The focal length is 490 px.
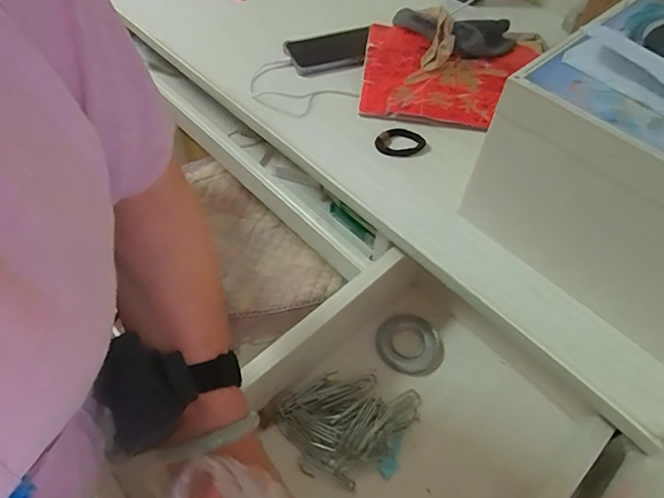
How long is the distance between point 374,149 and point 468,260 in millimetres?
199

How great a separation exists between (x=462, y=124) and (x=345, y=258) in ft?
0.796

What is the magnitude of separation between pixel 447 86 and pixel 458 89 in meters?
0.016

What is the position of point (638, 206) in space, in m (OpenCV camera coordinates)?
(0.250, -0.035, 0.397)

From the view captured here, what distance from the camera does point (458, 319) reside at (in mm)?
653

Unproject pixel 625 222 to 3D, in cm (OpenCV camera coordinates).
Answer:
(25.3, -2.3, 41.9)

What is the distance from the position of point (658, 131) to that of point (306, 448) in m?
0.463

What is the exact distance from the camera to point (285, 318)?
0.906 meters

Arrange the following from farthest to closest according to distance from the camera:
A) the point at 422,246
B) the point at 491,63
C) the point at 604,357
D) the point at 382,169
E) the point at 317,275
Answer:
the point at 317,275, the point at 491,63, the point at 382,169, the point at 422,246, the point at 604,357

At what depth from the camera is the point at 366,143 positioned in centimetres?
63.2

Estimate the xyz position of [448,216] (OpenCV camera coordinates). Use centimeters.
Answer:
(13.6, -3.7, 56.5)

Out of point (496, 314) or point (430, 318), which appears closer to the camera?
point (496, 314)

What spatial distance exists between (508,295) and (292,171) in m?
0.395

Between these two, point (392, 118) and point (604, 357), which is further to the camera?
point (392, 118)

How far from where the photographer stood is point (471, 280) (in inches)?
19.89

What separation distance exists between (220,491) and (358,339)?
0.372 meters

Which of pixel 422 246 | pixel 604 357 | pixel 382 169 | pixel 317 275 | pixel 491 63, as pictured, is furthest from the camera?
pixel 317 275

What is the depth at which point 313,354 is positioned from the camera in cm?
62.0

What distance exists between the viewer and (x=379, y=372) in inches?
24.30

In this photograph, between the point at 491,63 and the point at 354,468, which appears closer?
the point at 354,468

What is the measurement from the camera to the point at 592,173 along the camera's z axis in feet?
1.346

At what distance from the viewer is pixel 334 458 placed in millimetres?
548

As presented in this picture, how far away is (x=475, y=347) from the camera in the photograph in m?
0.641
